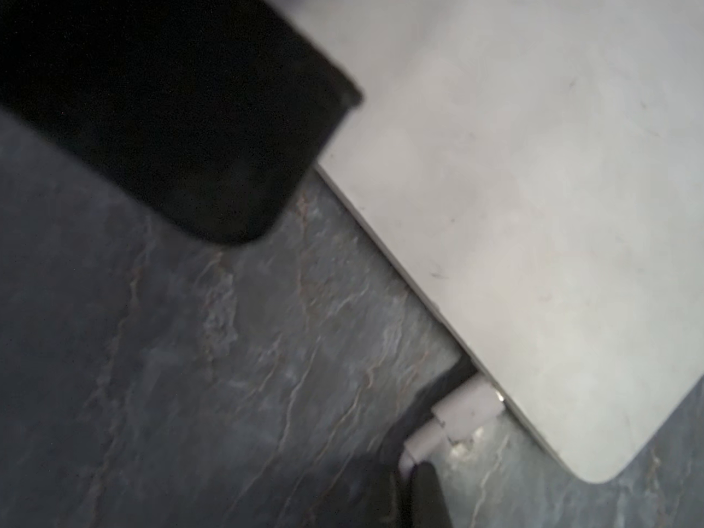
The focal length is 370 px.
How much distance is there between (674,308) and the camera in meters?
0.087

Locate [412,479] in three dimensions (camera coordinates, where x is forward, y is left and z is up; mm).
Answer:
(82, -14, -47)

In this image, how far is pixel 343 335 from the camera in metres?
0.096

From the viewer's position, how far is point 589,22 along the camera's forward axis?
88 millimetres

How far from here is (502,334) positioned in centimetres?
8.6

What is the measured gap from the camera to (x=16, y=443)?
0.092 metres

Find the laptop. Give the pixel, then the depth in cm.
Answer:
(602, 181), 8.7 cm

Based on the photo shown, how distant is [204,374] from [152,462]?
0.073 ft

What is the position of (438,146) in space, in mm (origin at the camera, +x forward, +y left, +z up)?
(89, -22, 27)

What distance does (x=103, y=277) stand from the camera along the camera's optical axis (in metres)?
0.096

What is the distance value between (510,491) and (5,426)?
0.123 metres

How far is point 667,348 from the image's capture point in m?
0.086

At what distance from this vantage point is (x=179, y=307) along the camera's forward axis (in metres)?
0.096

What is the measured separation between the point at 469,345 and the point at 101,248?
0.092m

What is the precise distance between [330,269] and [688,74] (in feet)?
0.339
